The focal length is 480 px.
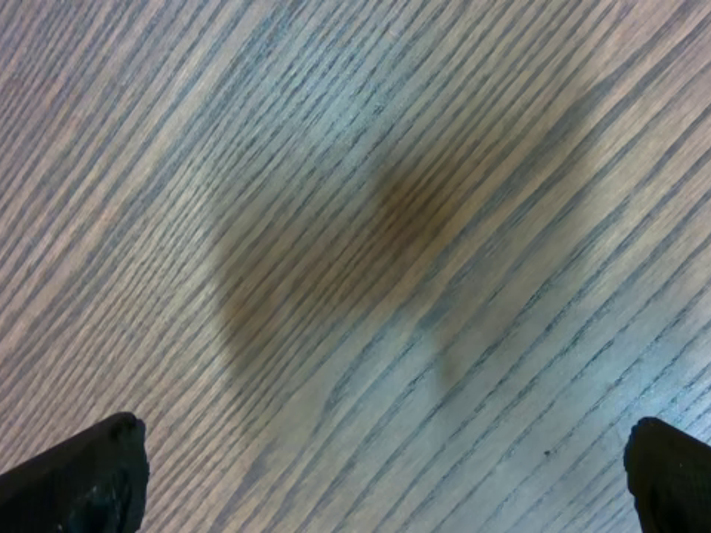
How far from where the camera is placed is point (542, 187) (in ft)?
0.463

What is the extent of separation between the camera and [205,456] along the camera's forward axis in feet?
0.582

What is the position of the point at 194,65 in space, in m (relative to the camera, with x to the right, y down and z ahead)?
(-0.047, -0.060, 0.147)

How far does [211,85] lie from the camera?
147mm

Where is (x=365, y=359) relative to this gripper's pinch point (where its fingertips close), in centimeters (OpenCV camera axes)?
(-0.5, -0.4, 6.7)

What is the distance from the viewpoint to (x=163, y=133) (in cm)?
15.3

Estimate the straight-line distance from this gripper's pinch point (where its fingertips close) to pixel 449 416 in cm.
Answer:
7.4

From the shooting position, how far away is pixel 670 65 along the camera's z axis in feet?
0.423

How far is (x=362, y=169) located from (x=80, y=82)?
0.293ft

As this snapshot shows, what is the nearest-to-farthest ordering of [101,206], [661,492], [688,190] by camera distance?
[661,492]
[688,190]
[101,206]

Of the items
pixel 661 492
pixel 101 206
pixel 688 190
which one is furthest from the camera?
pixel 101 206

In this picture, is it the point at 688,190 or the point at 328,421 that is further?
the point at 328,421

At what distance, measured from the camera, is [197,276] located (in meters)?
0.162

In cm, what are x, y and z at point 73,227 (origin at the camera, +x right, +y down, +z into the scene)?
(-9.1, -1.3, 16.3)

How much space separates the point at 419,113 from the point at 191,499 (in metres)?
0.159

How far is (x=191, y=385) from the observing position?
17.1cm

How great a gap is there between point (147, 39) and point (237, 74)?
2.8 centimetres

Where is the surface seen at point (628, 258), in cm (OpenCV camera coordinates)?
(8.5, -0.3, 14.2)

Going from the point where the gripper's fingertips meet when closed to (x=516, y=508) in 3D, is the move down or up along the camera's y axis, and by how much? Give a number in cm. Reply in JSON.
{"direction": "down", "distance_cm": 5.2}

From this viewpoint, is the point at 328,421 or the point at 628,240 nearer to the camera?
the point at 628,240

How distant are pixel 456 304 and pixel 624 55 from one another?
8.8 centimetres

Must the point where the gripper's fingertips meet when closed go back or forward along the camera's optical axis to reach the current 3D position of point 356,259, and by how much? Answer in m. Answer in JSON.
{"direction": "forward", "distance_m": 0.059}

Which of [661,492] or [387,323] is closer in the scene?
[661,492]

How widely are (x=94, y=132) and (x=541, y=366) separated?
16.0 centimetres

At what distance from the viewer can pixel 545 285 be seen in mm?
148

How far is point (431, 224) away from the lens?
148 mm
